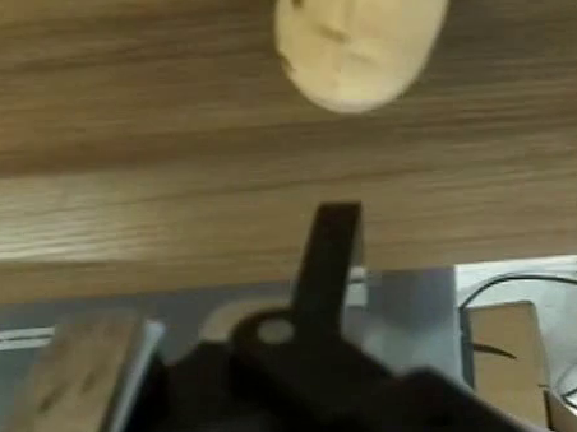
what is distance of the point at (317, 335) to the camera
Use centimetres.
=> around 11.6 cm
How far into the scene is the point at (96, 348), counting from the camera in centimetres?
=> around 11.4 cm
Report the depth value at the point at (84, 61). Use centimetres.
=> around 27.2 cm
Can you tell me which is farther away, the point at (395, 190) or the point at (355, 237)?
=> the point at (395, 190)
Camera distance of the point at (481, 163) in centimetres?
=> around 28.7 cm
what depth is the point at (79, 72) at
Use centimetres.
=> around 27.5 cm
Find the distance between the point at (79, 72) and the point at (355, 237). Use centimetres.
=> around 15.5 cm
